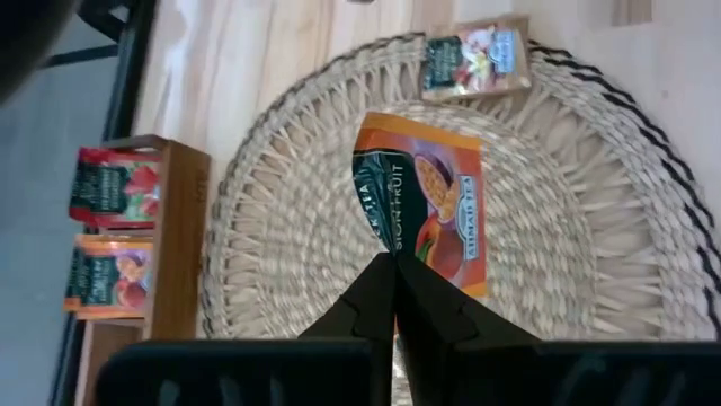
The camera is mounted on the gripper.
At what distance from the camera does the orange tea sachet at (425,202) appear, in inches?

Approx. 4.7 inches

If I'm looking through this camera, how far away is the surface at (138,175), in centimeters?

Approx. 32.4 centimeters

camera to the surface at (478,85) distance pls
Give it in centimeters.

Approx. 25.9 centimeters

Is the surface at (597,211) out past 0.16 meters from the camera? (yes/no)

Yes

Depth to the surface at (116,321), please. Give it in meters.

Approx. 0.303 meters

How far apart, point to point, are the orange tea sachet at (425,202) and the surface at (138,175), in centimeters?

Approx. 30.2 centimeters

